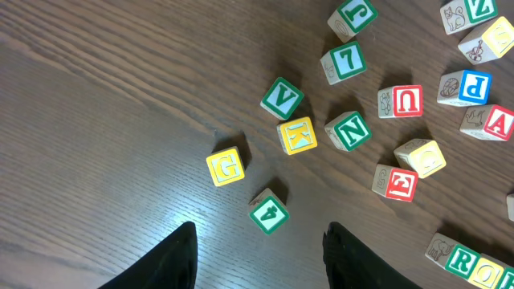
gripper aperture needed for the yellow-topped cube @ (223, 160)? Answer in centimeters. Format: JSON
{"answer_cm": 3.1}
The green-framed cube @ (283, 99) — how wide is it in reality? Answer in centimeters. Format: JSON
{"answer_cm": 3.0}
